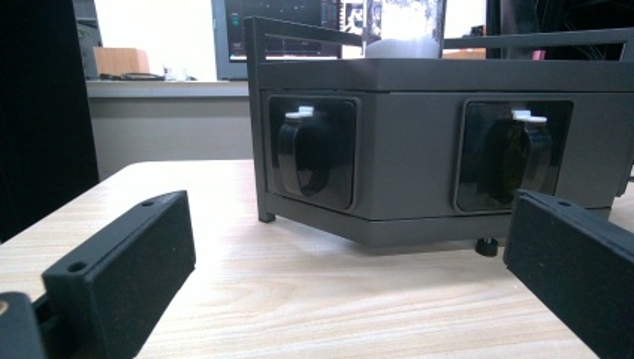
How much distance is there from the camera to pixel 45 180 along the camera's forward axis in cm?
117.8

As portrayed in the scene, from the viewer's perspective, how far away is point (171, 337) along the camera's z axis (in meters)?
0.163

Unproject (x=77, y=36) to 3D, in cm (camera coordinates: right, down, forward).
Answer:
(-89.2, -53.3, 119.6)

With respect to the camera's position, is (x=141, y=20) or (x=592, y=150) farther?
(x=141, y=20)

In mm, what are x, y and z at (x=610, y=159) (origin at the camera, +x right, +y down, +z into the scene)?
(217, -15, 239)

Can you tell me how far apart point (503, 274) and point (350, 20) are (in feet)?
6.218

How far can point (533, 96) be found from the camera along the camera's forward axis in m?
0.211

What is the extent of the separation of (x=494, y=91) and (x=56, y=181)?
1.468m

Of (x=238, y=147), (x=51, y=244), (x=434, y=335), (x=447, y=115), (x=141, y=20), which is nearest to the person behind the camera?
(x=434, y=335)

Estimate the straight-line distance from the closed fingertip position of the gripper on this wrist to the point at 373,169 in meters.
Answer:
0.101

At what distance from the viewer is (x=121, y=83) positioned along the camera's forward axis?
1.465 m

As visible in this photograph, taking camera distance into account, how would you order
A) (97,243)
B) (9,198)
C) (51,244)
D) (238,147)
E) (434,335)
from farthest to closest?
(238,147) → (9,198) → (51,244) → (434,335) → (97,243)

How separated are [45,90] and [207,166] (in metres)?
1.076

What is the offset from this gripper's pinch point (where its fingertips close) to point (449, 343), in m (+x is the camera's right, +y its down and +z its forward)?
(0.056, 0.074, 0.047)

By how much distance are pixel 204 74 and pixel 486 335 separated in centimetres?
405.8

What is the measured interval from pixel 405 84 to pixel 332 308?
0.460ft

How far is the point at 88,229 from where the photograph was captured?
28.6 cm

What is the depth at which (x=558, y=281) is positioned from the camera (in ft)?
0.256

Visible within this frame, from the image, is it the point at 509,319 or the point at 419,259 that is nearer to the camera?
the point at 509,319

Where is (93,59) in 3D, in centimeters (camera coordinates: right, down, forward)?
(-254.2, -137.5, 365.9)

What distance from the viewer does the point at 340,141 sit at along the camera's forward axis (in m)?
0.216

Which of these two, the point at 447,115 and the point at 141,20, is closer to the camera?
the point at 447,115

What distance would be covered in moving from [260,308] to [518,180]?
179 mm

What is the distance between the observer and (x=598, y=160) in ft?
0.778

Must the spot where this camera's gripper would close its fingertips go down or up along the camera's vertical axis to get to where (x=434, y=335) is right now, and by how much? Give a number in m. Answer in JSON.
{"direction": "down", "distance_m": 0.072}

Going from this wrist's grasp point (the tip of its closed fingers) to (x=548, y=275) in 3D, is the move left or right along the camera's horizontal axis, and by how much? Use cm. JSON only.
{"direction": "right", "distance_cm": 4.8}

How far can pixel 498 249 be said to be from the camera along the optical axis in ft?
0.835
